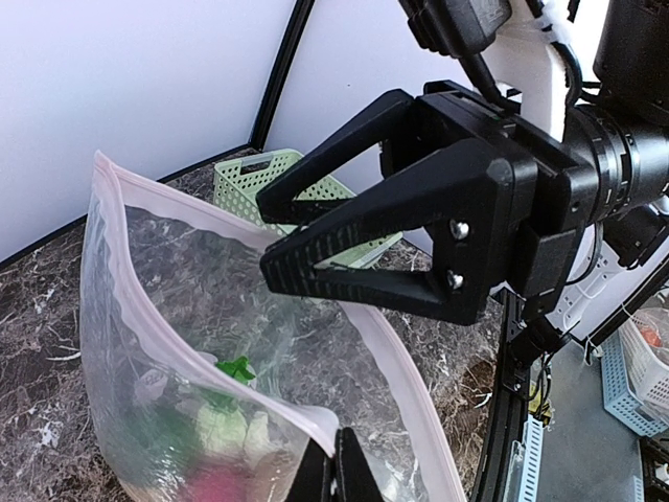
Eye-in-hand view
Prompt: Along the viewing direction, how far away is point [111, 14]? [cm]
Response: around 34.5 cm

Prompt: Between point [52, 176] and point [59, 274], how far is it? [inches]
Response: around 5.8 in

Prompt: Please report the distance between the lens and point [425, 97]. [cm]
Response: around 13.6 cm

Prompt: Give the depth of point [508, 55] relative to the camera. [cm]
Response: around 11.9 cm

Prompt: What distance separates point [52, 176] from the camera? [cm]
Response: around 41.3 cm

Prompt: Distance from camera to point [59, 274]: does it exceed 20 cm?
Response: yes

